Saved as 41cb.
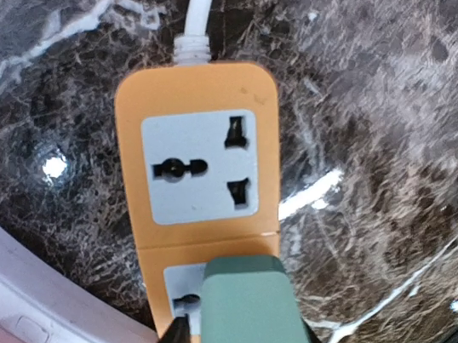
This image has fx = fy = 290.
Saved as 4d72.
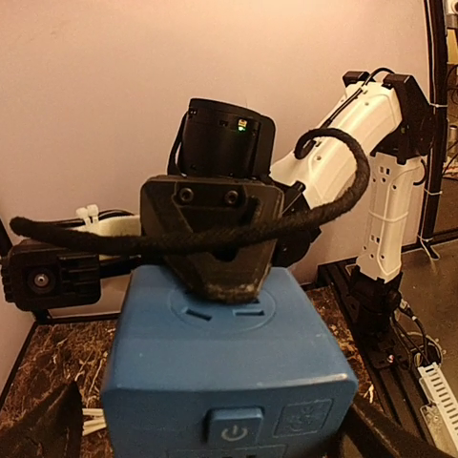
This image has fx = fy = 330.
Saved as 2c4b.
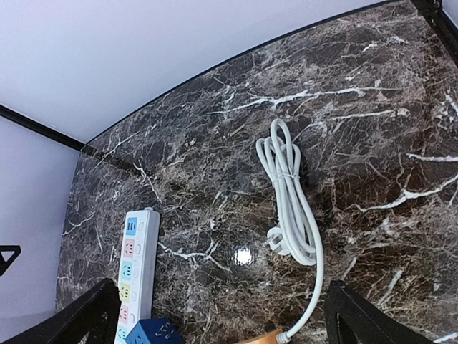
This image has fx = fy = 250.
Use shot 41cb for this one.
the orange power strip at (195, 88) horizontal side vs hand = left
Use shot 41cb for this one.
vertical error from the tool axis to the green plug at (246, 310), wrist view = up by 26 millimetres
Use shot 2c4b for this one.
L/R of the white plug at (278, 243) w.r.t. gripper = right
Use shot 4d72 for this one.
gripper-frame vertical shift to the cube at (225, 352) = up by 32 millimetres
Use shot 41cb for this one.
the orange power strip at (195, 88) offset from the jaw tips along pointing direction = 20 millimetres
